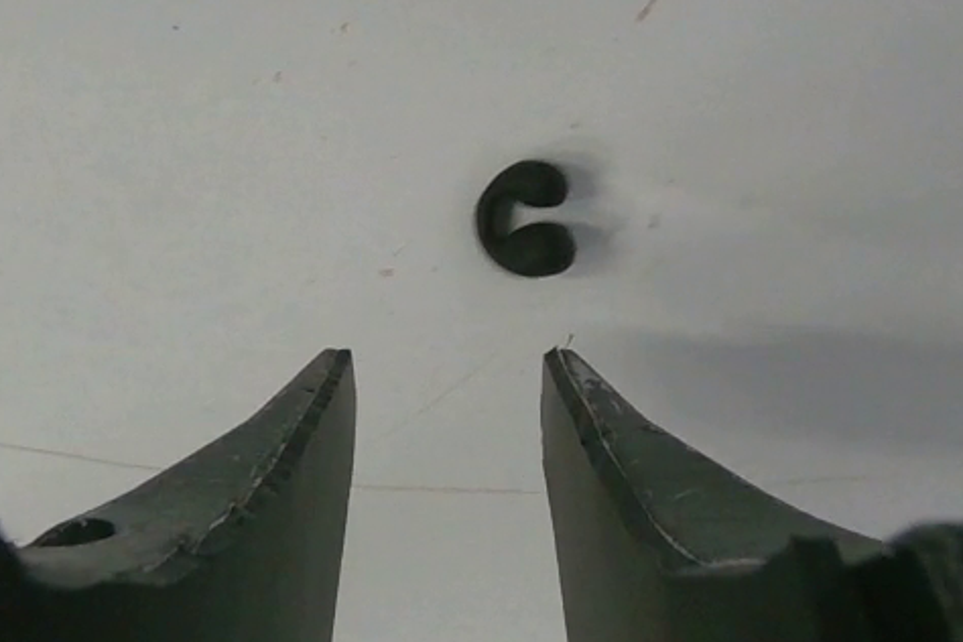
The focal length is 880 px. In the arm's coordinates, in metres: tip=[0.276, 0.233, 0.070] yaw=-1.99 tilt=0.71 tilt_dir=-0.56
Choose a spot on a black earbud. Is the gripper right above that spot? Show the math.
Black earbud: pixel (529, 252)
Where the gripper would land: (418, 295)
Offset right in the picture ≈ 0.025 m
Offset up in the picture ≈ 0.010 m
Picture right, in the arm's axes = (cos(yaw), sin(yaw)) = (cos(-1.99), sin(-1.99)) = (-0.407, -0.913)
Picture up, in the arm's axes = (-sin(yaw), cos(yaw)) = (0.913, -0.407)
Move = offset right * picture right + offset up * picture up = 0.025 * (-0.407, -0.913) + 0.010 * (0.913, -0.407) = (-0.001, -0.027) m
New position = tip + move = (0.276, 0.233) + (-0.001, -0.027) = (0.275, 0.206) m
Length of the move = sqrt((-0.001)^2 + (-0.027)^2) = 0.027 m
Lined up (within 0.02 m)? 0.027 >= 0.02, so no
